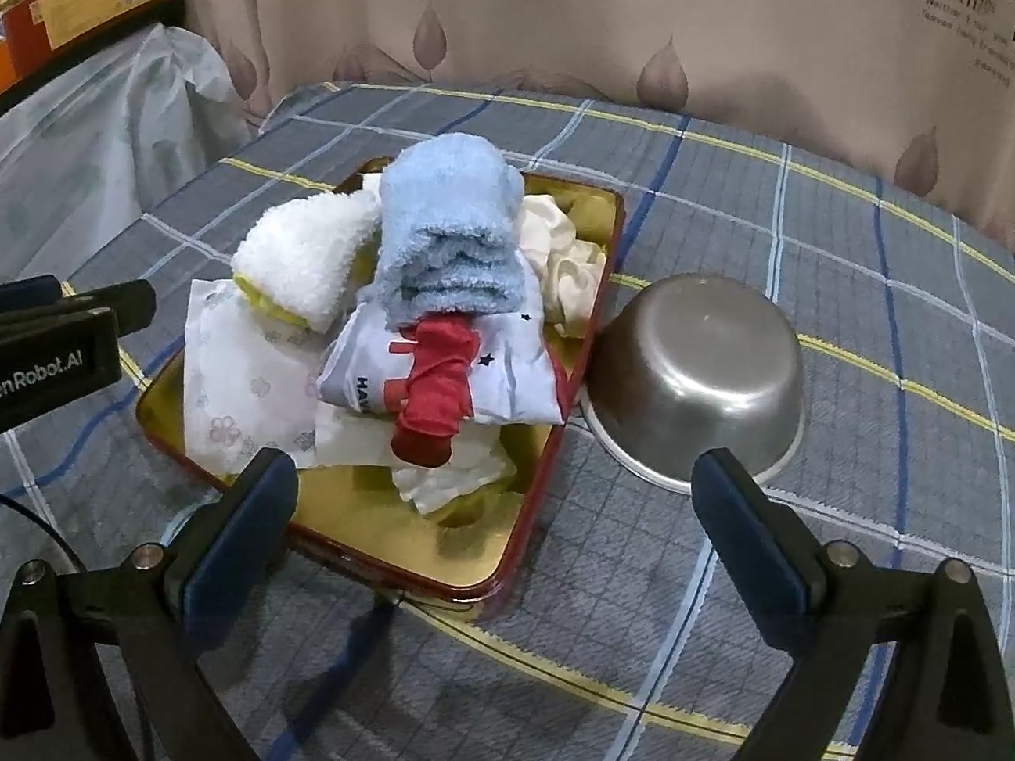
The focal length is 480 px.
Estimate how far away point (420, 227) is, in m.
0.158
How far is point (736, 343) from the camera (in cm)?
19.7
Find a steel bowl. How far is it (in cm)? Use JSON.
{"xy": [695, 367], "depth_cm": 19.0}
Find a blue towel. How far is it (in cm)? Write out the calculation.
Position in the image: (451, 198)
Opposite edges: (382, 230), (515, 230)
Size in the image = 515 − 382 = 133 px
Real size ≈ 4.9 cm
Depth = focal length × real size / size in the image = 480 × 4.9 / 133 = 17.7 cm
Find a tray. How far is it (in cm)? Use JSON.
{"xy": [456, 561], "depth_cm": 17.4}
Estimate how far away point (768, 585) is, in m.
0.065
